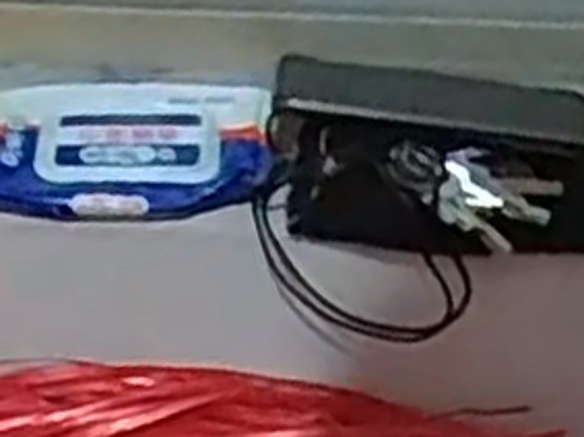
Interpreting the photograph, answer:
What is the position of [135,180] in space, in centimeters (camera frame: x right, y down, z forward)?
(-8.3, -2.0, 73.5)

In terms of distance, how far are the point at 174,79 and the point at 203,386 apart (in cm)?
17.5

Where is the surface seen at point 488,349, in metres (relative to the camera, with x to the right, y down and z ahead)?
(0.100, 0.067, 0.720)

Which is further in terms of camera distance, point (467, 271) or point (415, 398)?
point (415, 398)

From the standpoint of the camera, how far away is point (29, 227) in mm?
740

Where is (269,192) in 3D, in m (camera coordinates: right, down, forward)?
(-0.012, -0.013, 0.727)

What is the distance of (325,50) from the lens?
0.774m

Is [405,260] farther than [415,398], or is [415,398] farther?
[415,398]

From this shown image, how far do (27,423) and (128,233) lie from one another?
4.95 inches

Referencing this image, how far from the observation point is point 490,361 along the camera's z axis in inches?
28.54

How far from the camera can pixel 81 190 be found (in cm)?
73.1

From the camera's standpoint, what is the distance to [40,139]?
752 mm

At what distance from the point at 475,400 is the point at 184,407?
6.20 inches

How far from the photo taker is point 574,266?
69.7 centimetres

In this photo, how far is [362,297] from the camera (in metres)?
0.749

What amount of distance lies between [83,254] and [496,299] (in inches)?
8.60

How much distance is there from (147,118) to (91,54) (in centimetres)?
6.2

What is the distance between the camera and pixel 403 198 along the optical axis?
694mm

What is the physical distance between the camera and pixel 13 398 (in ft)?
2.564

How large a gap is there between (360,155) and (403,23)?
0.096 m
